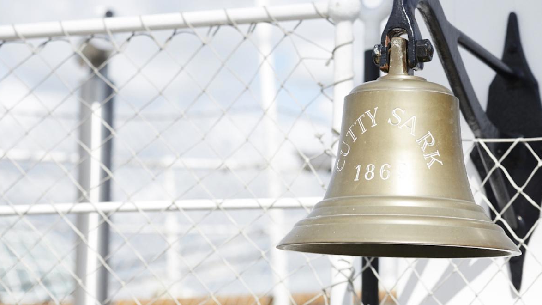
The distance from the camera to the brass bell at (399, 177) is 1.5 m.
